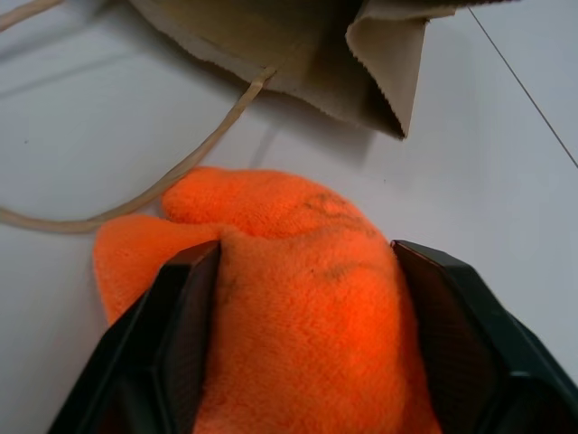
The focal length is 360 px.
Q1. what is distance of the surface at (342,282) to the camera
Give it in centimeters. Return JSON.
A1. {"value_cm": 7.6}

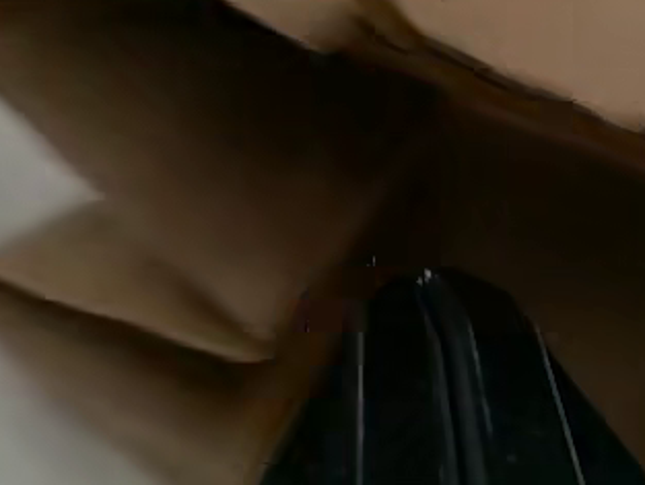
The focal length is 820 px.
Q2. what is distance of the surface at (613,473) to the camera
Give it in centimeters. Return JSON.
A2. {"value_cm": 6.2}

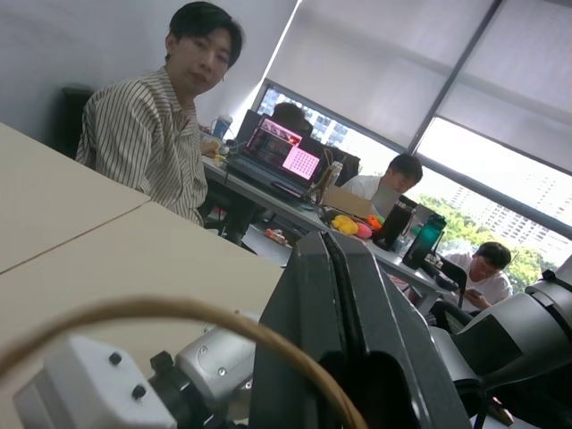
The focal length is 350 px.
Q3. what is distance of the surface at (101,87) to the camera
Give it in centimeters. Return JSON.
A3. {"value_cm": 115.6}

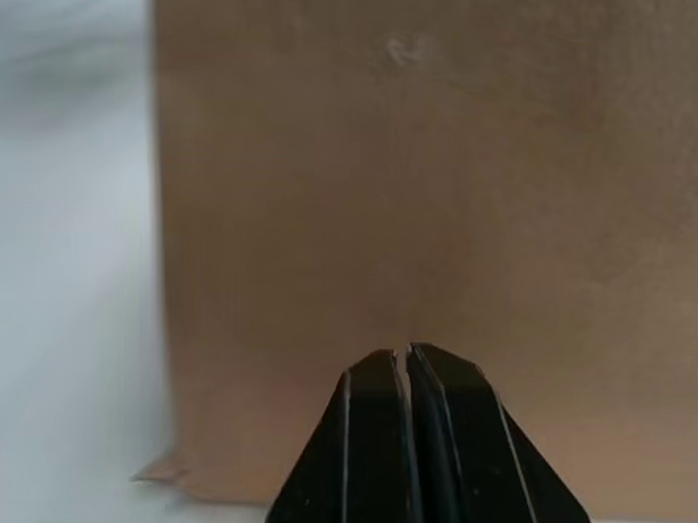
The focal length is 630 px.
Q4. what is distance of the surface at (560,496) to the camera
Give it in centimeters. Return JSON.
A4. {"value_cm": 6.3}

